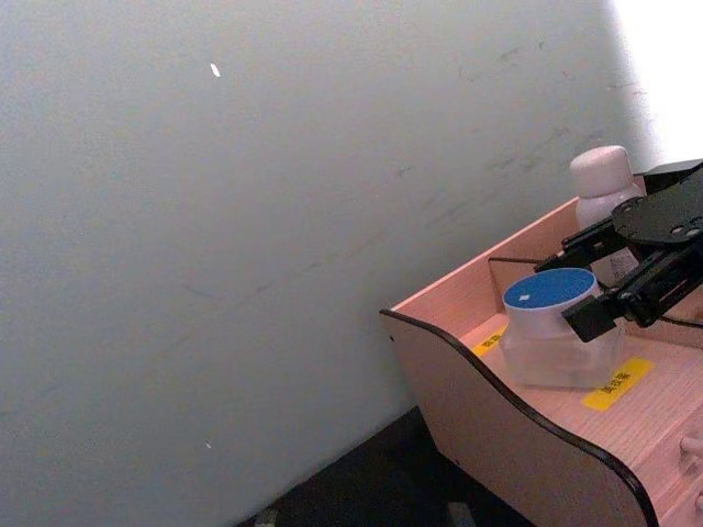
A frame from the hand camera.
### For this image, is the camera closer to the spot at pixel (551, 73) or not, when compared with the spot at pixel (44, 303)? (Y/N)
N

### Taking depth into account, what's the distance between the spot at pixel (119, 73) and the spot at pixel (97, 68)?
1.4cm

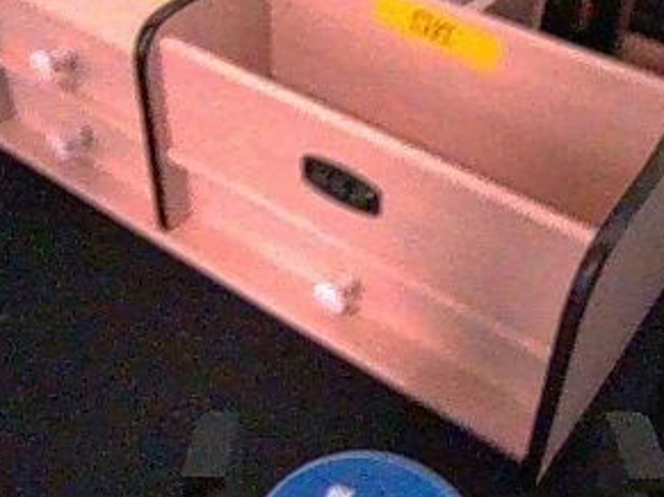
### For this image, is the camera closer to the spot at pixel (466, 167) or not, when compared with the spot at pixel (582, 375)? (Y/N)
N

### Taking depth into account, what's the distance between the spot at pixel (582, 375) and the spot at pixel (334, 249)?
8.9cm

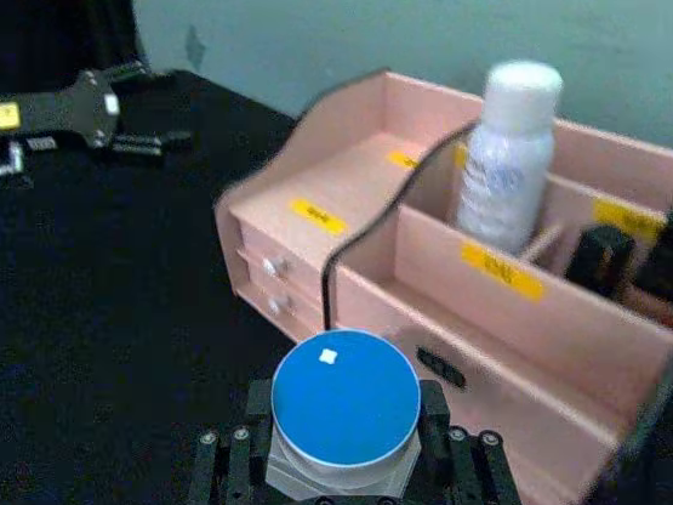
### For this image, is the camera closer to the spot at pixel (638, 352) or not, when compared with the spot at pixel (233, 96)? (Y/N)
Y

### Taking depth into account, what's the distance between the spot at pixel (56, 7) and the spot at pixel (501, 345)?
93.2cm

